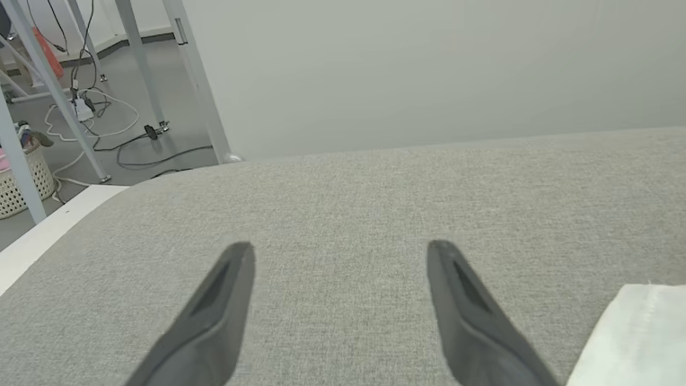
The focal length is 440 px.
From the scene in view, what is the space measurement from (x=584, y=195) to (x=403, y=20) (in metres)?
0.358

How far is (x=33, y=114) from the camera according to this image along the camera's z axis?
78.33 inches

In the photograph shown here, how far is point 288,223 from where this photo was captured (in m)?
0.310

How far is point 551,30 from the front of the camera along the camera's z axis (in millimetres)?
541

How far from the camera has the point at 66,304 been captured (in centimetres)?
28.1

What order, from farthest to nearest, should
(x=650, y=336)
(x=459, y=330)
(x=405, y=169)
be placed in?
(x=405, y=169) → (x=650, y=336) → (x=459, y=330)

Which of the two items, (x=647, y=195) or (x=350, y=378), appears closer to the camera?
(x=350, y=378)

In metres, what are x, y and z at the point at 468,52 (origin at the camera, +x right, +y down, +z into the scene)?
(0.157, -0.175, 0.570)

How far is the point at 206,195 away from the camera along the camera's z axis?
376 mm

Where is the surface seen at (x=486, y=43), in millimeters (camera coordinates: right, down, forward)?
(176, -183, 561)

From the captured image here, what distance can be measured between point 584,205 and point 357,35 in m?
0.390

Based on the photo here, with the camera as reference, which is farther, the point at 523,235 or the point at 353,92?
the point at 353,92

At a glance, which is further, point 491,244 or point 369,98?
point 369,98

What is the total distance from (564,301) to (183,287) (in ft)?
0.708

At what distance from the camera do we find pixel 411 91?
609 millimetres

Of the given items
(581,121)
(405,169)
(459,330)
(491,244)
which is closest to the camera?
(459,330)

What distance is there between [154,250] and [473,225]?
0.736ft

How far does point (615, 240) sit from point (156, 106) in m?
1.581

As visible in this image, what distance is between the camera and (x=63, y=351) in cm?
24.2

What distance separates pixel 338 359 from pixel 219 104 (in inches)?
21.40

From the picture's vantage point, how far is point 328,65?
60.7 cm

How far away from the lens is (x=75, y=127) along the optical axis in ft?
3.954

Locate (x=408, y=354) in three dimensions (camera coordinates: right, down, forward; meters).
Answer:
(0.031, 0.076, 0.202)
